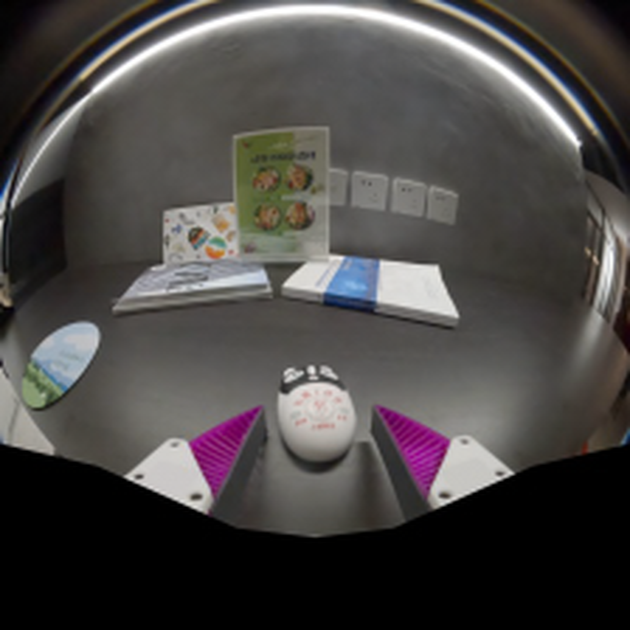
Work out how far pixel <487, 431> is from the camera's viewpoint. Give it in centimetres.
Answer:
about 17.4 centimetres
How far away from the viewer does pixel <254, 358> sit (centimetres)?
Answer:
about 27.2 centimetres
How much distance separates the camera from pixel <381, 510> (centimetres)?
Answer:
about 12.3 centimetres
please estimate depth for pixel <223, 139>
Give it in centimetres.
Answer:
about 47.2 centimetres
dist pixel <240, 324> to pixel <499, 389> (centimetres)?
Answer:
about 35.5 centimetres
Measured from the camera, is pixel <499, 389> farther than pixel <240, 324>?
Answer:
nope
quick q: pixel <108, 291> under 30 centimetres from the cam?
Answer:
nope
